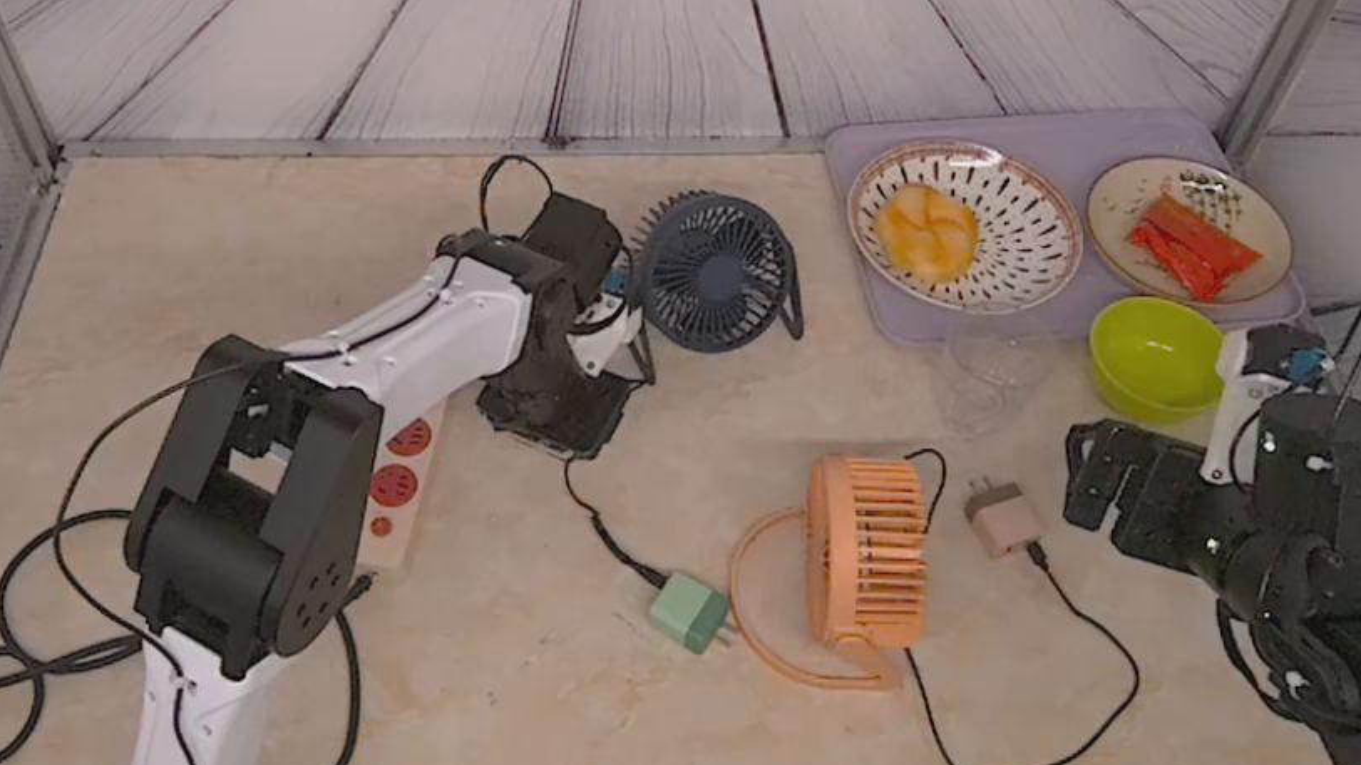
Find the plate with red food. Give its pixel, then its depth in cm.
(1174, 228), 113.1 cm
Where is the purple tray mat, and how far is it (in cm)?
(1085, 149), 122.0 cm
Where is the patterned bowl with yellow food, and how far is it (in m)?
(965, 226), 1.122 m
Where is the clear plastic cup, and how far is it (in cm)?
(991, 367), 103.8 cm
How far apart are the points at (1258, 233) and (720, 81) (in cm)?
50.2
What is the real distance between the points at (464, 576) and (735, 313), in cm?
29.9
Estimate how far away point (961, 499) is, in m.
0.98
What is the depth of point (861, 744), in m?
0.87
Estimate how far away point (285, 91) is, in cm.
123.5
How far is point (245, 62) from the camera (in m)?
1.19
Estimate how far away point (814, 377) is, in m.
1.06
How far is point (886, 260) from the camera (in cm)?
111.4
